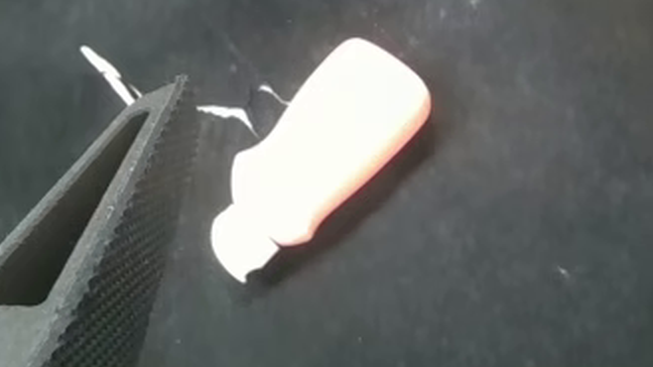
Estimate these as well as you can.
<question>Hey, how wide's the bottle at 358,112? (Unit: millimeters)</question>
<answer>Roughly 45 mm.</answer>
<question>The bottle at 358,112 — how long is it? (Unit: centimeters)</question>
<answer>Roughly 11.6 cm.</answer>
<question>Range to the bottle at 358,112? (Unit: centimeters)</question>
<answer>The camera is 28.3 cm from the bottle at 358,112.</answer>
